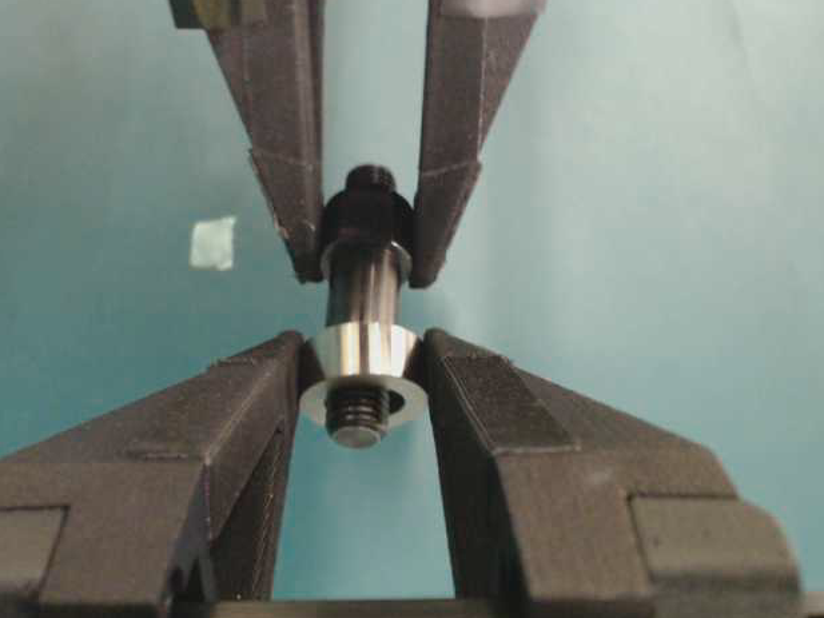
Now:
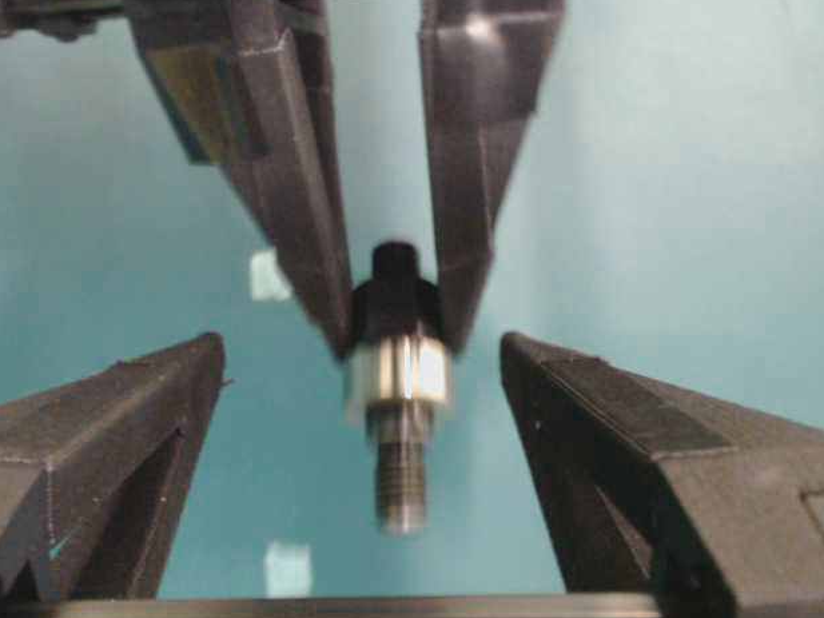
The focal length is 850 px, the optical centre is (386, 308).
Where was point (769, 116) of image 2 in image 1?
[721, 157]
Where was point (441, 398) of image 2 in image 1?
moved
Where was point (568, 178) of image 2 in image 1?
[524, 189]
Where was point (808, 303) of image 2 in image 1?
[748, 337]
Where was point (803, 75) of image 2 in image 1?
[754, 123]
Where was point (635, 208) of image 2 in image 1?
[587, 226]
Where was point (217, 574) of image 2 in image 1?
hidden
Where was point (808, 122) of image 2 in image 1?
[757, 166]
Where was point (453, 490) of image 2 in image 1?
[381, 487]
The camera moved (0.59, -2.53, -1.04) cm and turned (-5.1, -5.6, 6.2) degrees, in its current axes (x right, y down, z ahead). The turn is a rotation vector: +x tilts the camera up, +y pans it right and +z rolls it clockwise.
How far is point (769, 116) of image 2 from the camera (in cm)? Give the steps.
Same point in image 1: (721, 157)
Lens distortion: small
With the camera's turn undone = (721, 157) rotated by (5.1, 5.6, -6.2) degrees = (806, 26)
Shift in y = 26 - 116 = -90 px
Pixels from centre = 26 - 308 = -282 px
Depth = (focal length * move down - pixels from centre * move ahead) / shift = (850 * (-2.53) - (-282) * (-1.04)) / (-90) = (-2150.5 - 293.28) / (-90) = -2443.78 / (-90) = 27.2 cm
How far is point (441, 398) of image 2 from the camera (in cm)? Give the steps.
Same point in image 1: it moved, so can't triangulate
Estimated depth: about 13.5 cm
